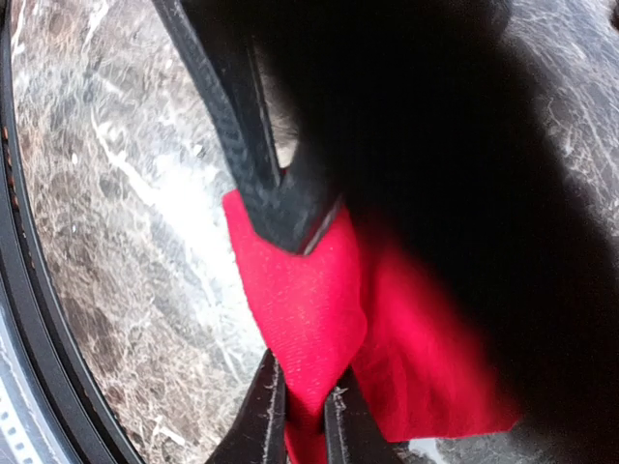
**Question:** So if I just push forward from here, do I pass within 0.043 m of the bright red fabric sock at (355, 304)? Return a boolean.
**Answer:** true

